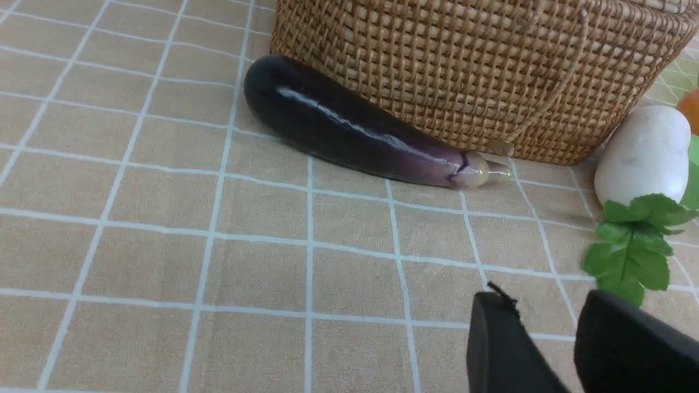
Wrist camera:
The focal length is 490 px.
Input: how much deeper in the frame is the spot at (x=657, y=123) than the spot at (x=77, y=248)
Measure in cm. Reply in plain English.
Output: Subtracting the depth of the spot at (x=77, y=248) from that of the spot at (x=657, y=123) gives 11.2 cm.
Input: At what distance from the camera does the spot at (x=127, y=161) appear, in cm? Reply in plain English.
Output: The spot at (x=127, y=161) lies at roughly 24.9 cm from the camera.
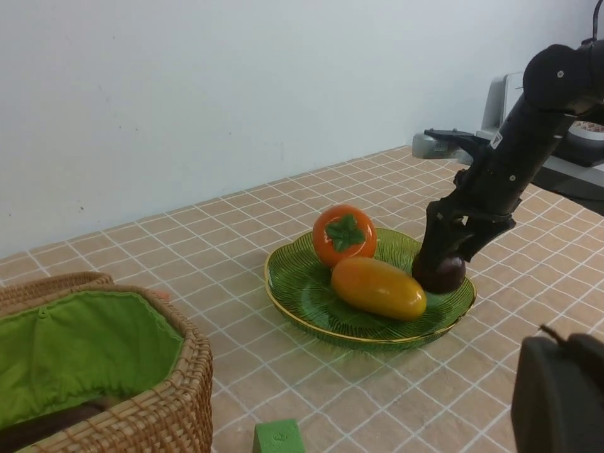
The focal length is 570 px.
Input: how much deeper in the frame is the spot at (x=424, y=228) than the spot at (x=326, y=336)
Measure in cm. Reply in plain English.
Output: Subtracting the depth of the spot at (x=326, y=336) from that of the spot at (x=424, y=228) gives 30.6 cm.
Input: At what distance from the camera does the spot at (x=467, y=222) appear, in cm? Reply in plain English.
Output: The spot at (x=467, y=222) lies at roughly 59.5 cm from the camera.
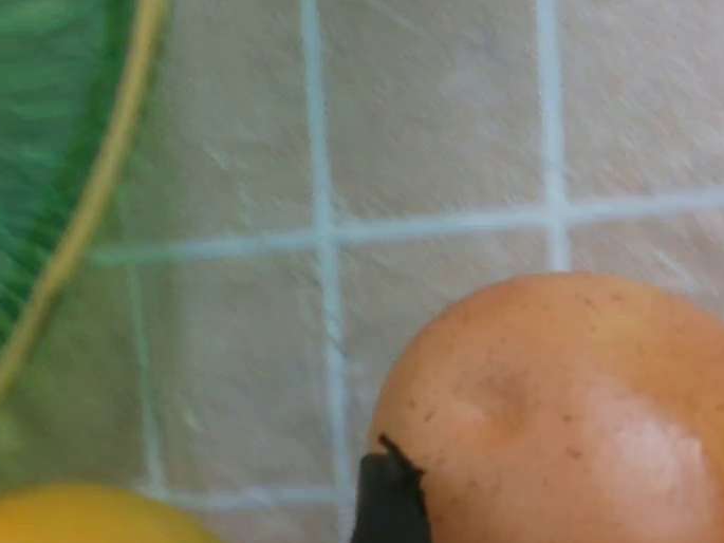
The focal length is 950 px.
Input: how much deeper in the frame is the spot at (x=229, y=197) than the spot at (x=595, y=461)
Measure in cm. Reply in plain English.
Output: Subtracting the depth of the spot at (x=595, y=461) from that of the spot at (x=229, y=197) gives 7.1 cm.
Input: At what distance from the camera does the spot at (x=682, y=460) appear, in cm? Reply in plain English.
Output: The spot at (x=682, y=460) lies at roughly 10.5 cm from the camera.
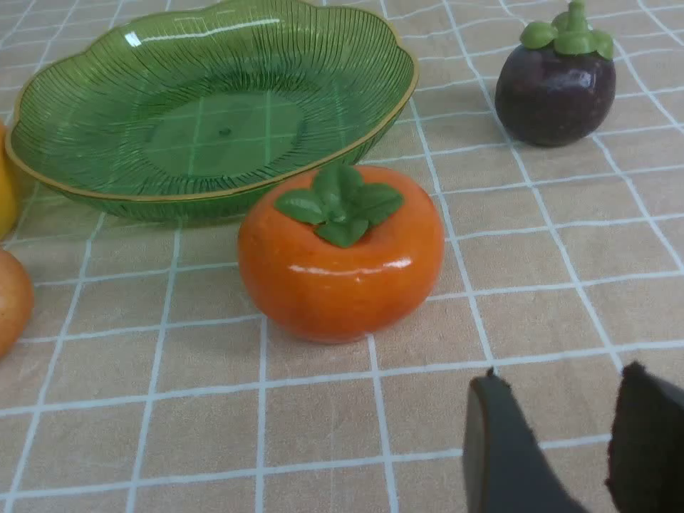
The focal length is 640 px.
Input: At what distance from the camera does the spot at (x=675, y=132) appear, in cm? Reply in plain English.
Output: The spot at (x=675, y=132) lies at roughly 38.4 cm from the camera.
